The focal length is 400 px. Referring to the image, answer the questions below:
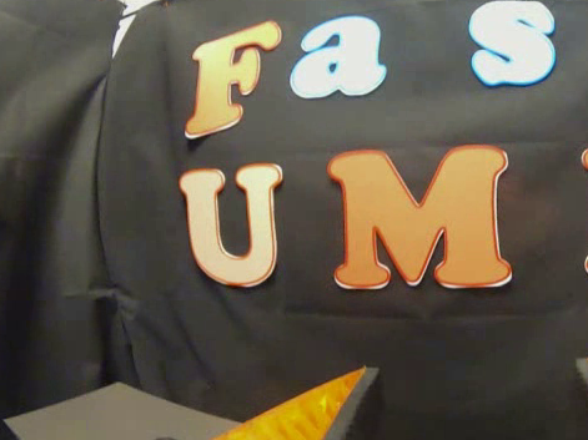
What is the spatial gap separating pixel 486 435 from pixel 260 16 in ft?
4.393

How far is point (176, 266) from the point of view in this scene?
106.7 centimetres

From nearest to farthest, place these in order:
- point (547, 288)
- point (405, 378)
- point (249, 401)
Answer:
point (547, 288)
point (405, 378)
point (249, 401)

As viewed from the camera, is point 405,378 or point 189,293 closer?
point 405,378

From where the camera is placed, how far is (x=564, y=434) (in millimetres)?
639

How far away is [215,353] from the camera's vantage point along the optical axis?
102.3cm

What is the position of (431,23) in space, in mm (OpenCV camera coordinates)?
(275, -525, 789)

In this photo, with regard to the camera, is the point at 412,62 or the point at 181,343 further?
the point at 181,343

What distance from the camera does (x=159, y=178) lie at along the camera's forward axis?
1091 mm

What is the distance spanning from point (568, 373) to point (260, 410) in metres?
0.781

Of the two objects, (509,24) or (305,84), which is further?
(305,84)

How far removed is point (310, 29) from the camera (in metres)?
0.927

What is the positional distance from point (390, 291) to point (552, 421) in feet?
1.677

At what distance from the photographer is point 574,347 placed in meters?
0.640

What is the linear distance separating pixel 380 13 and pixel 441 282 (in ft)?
2.419

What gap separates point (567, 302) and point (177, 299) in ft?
3.169

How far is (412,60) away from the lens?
0.805 metres

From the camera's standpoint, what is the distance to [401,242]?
79.3 centimetres

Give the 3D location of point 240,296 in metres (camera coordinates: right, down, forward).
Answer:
(-0.144, 0.207, 0.974)

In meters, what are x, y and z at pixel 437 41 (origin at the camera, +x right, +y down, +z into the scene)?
(0.288, -0.463, 0.780)

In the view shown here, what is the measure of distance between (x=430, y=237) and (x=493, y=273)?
0.503 ft

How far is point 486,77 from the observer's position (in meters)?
0.727

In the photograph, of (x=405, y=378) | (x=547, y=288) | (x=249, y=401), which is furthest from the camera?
(x=249, y=401)
